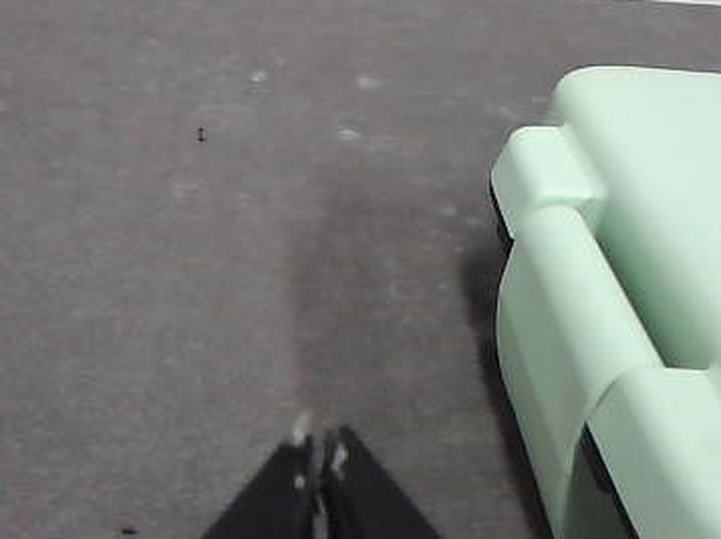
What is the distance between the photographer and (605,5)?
27.69 inches

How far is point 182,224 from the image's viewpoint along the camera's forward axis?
0.383 metres

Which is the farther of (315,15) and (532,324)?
(315,15)

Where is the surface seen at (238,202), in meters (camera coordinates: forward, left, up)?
(0.404, 0.054, 0.030)

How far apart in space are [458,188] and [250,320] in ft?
0.480

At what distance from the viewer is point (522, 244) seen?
0.917 feet

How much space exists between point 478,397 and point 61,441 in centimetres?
13.7

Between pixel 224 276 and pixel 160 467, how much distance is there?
10.1 cm

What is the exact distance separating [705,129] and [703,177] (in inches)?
1.46

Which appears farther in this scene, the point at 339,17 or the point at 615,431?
the point at 339,17

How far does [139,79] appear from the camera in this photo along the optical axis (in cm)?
49.9

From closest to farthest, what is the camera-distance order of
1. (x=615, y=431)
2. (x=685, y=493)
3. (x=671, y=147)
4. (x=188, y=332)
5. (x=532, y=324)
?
(x=685, y=493) < (x=615, y=431) < (x=532, y=324) < (x=671, y=147) < (x=188, y=332)

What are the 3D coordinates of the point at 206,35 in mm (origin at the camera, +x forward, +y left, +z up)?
(564, 96, 147)

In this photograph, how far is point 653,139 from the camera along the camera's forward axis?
293 mm

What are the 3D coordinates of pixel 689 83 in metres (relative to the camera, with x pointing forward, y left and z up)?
(0.335, -0.119, 0.068)

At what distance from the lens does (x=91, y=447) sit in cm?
27.6

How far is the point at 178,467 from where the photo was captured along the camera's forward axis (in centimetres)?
27.4

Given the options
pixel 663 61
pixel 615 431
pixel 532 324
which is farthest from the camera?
pixel 663 61

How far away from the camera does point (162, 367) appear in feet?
1.014

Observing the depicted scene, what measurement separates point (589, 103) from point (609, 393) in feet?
0.441

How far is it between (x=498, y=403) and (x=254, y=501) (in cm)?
22.6

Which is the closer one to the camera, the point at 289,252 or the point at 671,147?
the point at 671,147

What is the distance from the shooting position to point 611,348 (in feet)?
0.743
